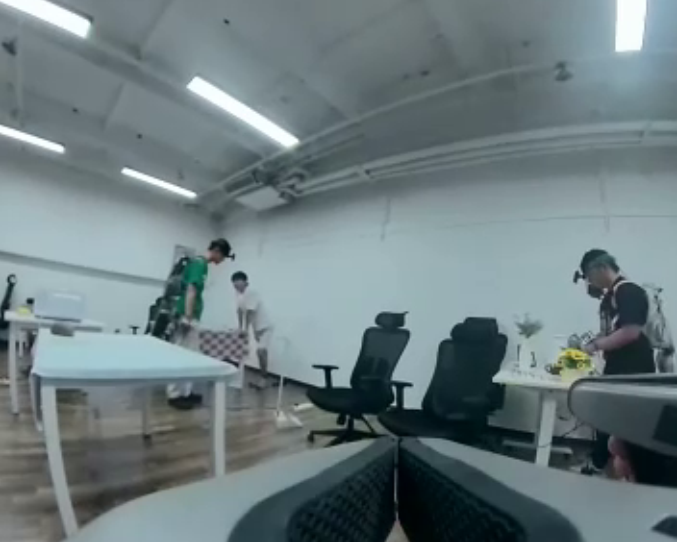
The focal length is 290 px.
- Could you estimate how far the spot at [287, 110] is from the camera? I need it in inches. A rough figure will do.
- Approximately 140 in
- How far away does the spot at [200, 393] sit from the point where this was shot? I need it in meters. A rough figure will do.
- Approximately 3.04 m
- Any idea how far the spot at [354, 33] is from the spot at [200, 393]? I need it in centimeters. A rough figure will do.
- Approximately 406 cm
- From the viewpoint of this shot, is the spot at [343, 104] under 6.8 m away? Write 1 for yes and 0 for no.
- 1
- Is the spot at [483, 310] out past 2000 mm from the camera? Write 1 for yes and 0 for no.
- 1
